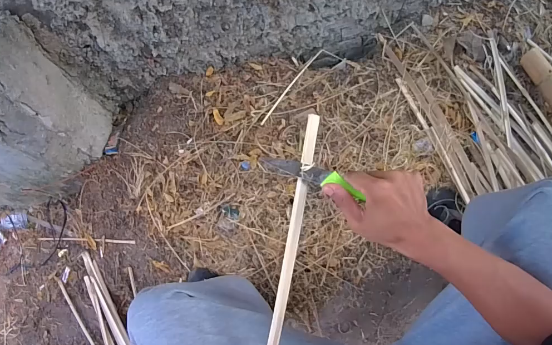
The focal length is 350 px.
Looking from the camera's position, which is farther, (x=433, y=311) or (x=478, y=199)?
(x=478, y=199)

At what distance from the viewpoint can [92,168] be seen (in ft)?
3.263

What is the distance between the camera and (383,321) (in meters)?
0.762

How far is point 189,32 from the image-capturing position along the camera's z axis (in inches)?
35.52

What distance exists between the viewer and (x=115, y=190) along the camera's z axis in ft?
3.260

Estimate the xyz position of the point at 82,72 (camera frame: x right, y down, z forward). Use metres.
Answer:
(-0.611, -0.294, 0.925)

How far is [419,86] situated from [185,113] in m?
0.701

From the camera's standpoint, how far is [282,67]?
3.414ft

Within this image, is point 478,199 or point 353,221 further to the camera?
point 478,199

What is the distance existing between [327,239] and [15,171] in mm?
983

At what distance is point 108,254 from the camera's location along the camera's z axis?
3.179 feet

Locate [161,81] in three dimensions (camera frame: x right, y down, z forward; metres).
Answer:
(-0.369, -0.286, 1.036)

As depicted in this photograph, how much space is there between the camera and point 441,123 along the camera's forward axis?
0.858 meters

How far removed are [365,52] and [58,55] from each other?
1.004 meters

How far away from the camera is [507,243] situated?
377 millimetres

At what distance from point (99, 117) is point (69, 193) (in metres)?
0.296

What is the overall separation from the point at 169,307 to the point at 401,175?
332 mm

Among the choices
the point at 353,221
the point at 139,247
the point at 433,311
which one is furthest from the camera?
the point at 139,247

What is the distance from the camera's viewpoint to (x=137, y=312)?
0.412 metres

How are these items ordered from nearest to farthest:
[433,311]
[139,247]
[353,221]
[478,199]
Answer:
[353,221]
[433,311]
[478,199]
[139,247]

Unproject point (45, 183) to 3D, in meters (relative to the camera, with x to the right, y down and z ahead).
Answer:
(-0.776, 0.068, 0.980)

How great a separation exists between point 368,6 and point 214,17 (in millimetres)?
465
